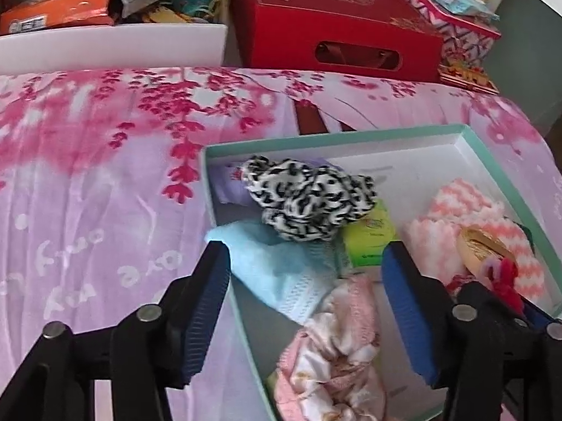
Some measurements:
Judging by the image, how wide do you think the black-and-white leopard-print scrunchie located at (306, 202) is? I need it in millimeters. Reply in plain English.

The width of the black-and-white leopard-print scrunchie located at (306, 202) is 46 mm.

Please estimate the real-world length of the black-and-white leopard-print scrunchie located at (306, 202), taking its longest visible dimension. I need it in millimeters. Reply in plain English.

In real life, the black-and-white leopard-print scrunchie located at (306, 202) is about 74 mm long.

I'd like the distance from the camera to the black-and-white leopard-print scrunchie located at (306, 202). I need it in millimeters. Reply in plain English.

The black-and-white leopard-print scrunchie located at (306, 202) lies at roughly 187 mm from the camera.

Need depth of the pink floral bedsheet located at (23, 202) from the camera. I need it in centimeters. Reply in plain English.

The estimated depth of the pink floral bedsheet located at (23, 202) from the camera is 20.0 cm.

